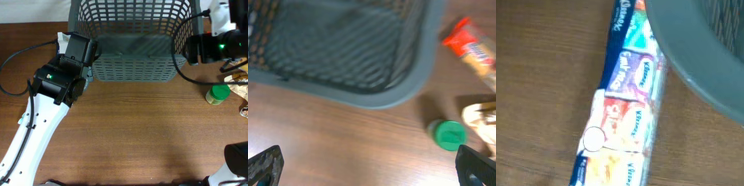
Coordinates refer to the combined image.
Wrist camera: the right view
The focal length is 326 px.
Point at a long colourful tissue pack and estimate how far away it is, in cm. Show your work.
Location: (623, 101)
Endpoints: (600, 83), (661, 97)
Apparent span = sqrt((661 - 600)^2 + (97 - 83)^2) = 63 px
Real span: about 7.3 cm
Depth = focal length * real span / apparent span = 326 * 7.3 / 63 = 37.8 cm
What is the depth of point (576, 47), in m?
0.448
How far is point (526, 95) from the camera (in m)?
0.440
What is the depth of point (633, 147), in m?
0.338
